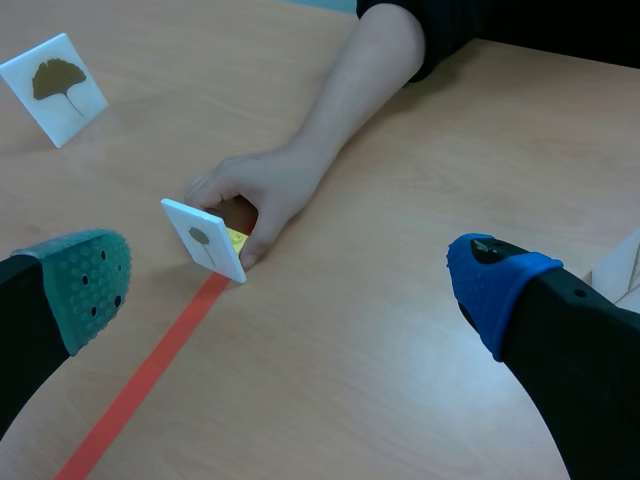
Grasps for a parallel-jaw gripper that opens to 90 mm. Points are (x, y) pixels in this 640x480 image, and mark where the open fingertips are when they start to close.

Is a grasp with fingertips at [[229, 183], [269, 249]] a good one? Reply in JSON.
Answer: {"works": false, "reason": "misses"}

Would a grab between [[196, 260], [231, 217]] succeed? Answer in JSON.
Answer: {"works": true}

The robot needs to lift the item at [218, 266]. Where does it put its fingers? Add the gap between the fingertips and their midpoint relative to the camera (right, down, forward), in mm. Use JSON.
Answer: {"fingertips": [[183, 259], [221, 210]], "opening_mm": 53, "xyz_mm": [-102, -3, 323]}

